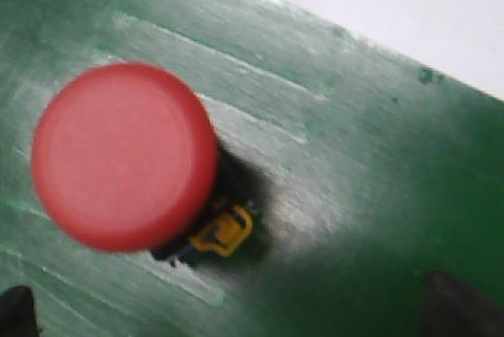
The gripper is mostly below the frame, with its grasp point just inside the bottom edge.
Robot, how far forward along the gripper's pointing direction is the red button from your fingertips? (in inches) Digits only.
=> 0.5
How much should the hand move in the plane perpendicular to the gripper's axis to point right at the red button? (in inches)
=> left by 0.9, up by 1.2
